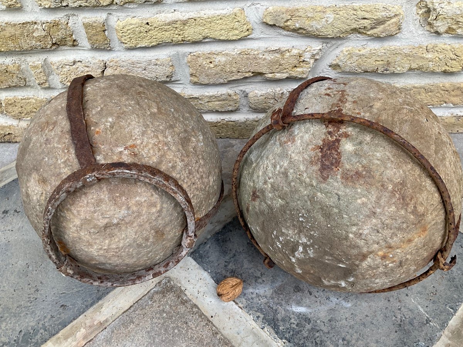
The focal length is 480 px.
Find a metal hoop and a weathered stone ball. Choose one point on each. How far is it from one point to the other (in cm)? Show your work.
Metal hoop: pixel (104, 173), depth ≈ 54.4 cm
Weathered stone ball: pixel (120, 202), depth ≈ 56.4 cm
Gap in the image plane ≈ 3.7 cm
Depth gap = 56.4 - 54.4 = 2.0 cm
Distance = sqrt(gap in the image plane^2 + depth gap^2) = sqrt(3.7^2 + 2.0^2) = 4.2 cm
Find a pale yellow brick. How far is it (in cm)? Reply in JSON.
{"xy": [183, 27], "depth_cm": 77.9}
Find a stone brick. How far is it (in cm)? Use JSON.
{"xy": [337, 20], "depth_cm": 76.1}
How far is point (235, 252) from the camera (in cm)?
77.1
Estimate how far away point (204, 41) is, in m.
0.80
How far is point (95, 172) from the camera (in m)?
0.54
